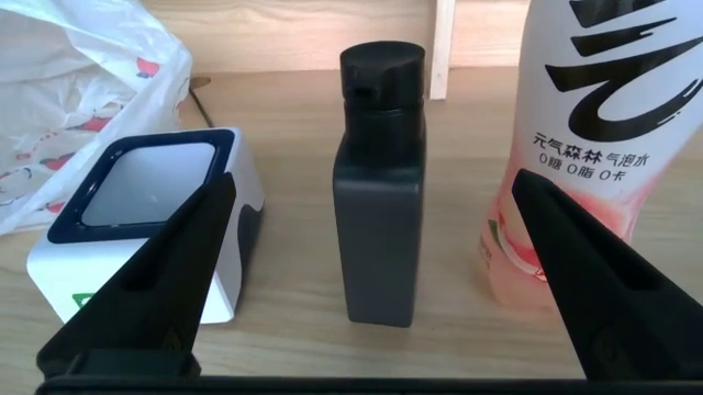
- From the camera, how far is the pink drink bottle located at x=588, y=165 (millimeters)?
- 128 mm
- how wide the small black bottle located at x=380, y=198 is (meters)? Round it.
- 0.03 m
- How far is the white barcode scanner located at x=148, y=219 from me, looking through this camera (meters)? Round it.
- 0.19 m
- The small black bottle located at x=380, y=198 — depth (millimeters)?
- 134 mm
